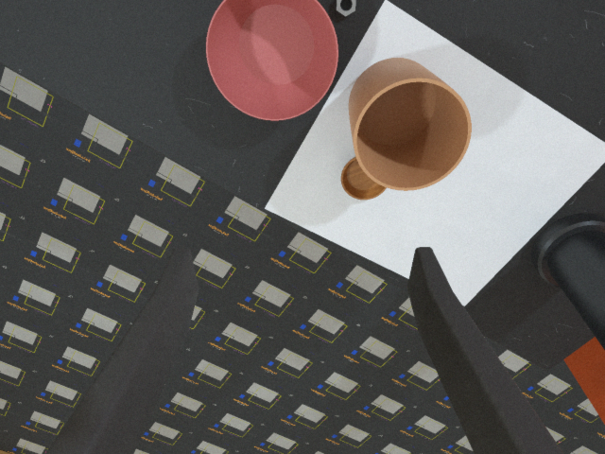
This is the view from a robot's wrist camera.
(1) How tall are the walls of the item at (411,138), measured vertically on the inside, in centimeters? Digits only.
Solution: 9.5
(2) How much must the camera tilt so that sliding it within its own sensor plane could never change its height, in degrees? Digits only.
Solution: 31
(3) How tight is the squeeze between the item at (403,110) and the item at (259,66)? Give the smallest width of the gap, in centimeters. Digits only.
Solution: 2.5
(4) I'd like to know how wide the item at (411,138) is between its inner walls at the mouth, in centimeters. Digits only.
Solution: 8.5
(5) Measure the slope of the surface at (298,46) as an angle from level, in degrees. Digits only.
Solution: 0
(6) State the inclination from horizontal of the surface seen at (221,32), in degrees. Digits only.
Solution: 68
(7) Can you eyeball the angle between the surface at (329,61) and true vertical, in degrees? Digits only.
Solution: 18
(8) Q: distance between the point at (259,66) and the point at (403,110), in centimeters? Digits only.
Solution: 14.2
